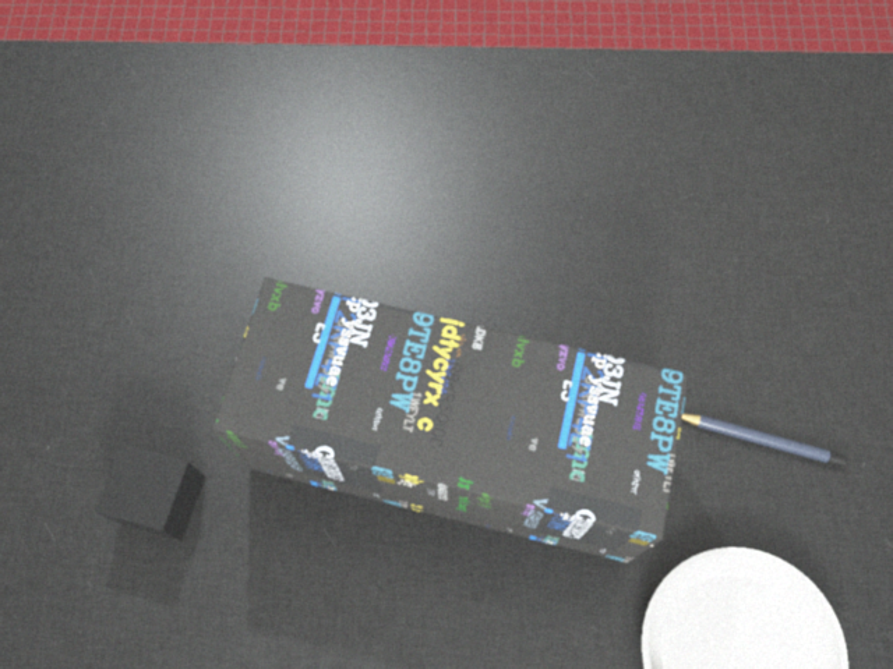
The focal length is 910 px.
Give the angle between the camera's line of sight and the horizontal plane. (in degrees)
69
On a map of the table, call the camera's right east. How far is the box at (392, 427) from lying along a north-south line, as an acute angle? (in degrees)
76
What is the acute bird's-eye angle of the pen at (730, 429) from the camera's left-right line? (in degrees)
17
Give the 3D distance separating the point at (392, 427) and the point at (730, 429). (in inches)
9
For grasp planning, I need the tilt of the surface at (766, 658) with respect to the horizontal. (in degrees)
0
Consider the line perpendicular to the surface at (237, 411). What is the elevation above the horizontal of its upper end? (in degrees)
90
